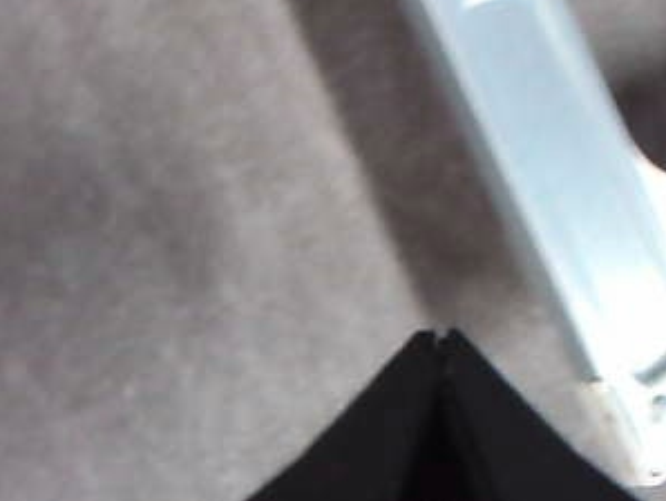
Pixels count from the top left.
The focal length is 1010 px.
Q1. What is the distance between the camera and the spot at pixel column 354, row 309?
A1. About 19.7 centimetres.

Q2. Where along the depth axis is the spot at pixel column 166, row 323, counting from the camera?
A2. About 17.8 centimetres from the camera.

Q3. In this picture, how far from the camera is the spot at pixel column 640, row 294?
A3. I'd say 17.0 centimetres.

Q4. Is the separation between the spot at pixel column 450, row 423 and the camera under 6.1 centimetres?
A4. no

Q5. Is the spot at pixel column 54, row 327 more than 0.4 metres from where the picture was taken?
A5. no

